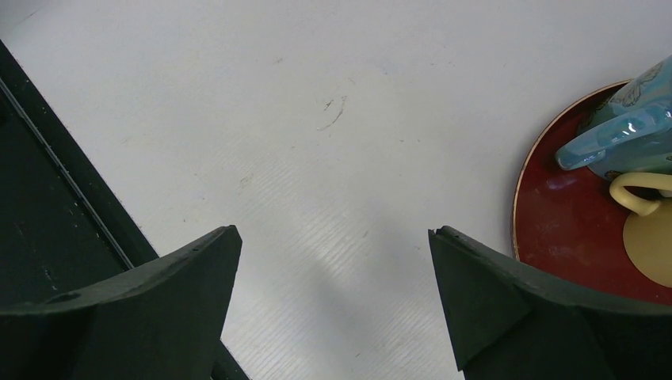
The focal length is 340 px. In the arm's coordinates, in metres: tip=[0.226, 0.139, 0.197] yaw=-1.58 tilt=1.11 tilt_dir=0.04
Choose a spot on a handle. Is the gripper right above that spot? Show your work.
Handle: at (647, 120)
Spot straight below the gripper: (352, 255)
Error right in the image ≈ 0.208 m
Error up in the image ≈ 0.086 m
Image right, in the arm's axes = (cos(yaw), sin(yaw)) = (cos(-1.58), sin(-1.58)) = (-0.009, -1.000)
Image up, in the arm's axes = (-sin(yaw), cos(yaw)) = (1.000, -0.009)
Move = error right × image right + error up × image up = 0.208 × (-0.009, -1.000) + 0.086 × (1.000, -0.009) = (0.084, -0.209) m
Target = tip + move = (0.226, 0.139) + (0.084, -0.209) = (0.310, -0.070) m
Distance to move = √(0.084² + (-0.209)²) = 0.225 m
Lined up (within 0.02 m)? 0.225 ≥ 0.02, so no
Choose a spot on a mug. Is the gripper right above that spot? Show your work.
Mug: at (608, 140)
Spot straight below the gripper: (352, 255)
Error right in the image ≈ 0.191 m
Error up in the image ≈ 0.078 m
Image right, in the arm's axes = (cos(yaw), sin(yaw)) = (cos(-1.58), sin(-1.58)) = (-0.009, -1.000)
Image up, in the arm's axes = (-sin(yaw), cos(yaw)) = (1.000, -0.009)
Move = error right × image right + error up × image up = 0.191 × (-0.009, -1.000) + 0.078 × (1.000, -0.009) = (0.076, -0.192) m
Target = tip + move = (0.226, 0.139) + (0.076, -0.192) = (0.302, -0.053) m
Distance to move = √(0.076² + (-0.192)²) = 0.206 m
Lined up (within 0.02 m)? 0.206 ≥ 0.02, so no
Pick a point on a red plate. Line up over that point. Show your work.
Red plate: at (567, 215)
Spot straight below the gripper: (352, 255)
Error right in the image ≈ 0.201 m
Error up in the image ≈ 0.036 m
Image right, in the arm's axes = (cos(yaw), sin(yaw)) = (cos(-1.58), sin(-1.58)) = (-0.009, -1.000)
Image up, in the arm's axes = (-sin(yaw), cos(yaw)) = (1.000, -0.009)
Move = error right × image right + error up × image up = 0.201 × (-0.009, -1.000) + 0.036 × (1.000, -0.009) = (0.034, -0.201) m
Target = tip + move = (0.226, 0.139) + (0.034, -0.201) = (0.260, -0.062) m
Distance to move = √(0.034² + (-0.201)²) = 0.204 m
Lined up before the move (within 0.02 m)? 0.204 ≥ 0.02, so no
